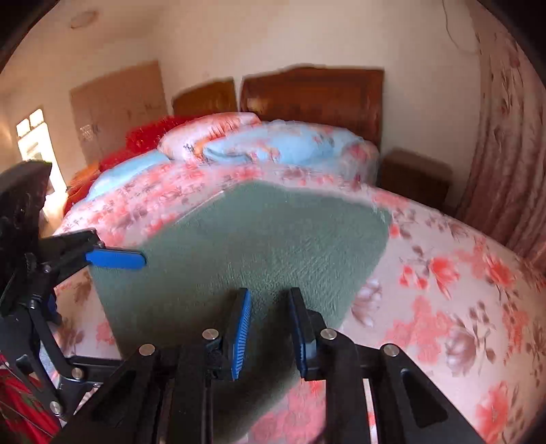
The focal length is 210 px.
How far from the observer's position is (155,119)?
333.9 centimetres

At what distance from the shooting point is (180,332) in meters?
0.122

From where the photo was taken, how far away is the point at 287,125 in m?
1.158

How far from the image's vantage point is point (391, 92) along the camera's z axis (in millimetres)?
1051

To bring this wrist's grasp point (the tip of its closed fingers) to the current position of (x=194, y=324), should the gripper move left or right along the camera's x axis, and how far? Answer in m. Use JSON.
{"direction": "left", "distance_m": 0.051}

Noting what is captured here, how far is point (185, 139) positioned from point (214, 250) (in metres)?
1.222

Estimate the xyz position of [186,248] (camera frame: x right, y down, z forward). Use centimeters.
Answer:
(-7.6, 1.0, 18.3)

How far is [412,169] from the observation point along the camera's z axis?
3.310ft

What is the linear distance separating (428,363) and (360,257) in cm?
13.2

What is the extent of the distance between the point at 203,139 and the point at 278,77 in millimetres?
1092

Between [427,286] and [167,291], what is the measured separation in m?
0.273

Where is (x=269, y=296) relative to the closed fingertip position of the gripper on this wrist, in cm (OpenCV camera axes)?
(-0.1, 0.4, 1.0)

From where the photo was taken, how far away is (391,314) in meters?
0.179

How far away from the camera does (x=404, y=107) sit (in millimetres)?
1054

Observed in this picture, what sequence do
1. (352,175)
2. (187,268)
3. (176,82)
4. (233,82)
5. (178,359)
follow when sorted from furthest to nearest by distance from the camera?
(176,82) → (233,82) → (352,175) → (187,268) → (178,359)

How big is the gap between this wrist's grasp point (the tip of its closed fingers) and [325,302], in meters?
0.041

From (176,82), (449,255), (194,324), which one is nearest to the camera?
(194,324)

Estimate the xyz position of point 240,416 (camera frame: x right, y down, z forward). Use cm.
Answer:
(-1.7, 10.4, 8.9)

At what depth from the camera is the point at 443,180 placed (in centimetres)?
87.8

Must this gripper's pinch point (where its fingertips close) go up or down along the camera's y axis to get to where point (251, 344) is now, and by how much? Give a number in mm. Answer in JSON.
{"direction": "down", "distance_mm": 28}

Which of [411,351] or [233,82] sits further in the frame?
[233,82]

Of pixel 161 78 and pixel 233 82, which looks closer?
pixel 233 82

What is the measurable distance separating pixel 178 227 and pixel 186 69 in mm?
3637

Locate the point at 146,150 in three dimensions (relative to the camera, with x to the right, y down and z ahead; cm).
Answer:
(-135.1, -95.6, 187.9)

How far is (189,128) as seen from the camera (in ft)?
3.891

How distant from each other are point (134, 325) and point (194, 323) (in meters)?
0.049

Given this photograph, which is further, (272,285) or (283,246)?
(283,246)
